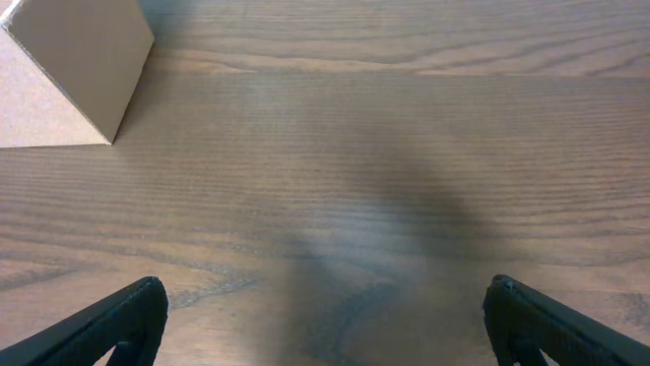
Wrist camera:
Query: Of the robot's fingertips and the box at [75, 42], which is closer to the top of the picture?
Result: the box at [75, 42]
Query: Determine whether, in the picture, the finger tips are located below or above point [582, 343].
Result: above
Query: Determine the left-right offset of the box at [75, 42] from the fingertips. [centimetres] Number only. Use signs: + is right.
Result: -16.2
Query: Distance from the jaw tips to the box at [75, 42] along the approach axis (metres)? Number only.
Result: 0.158
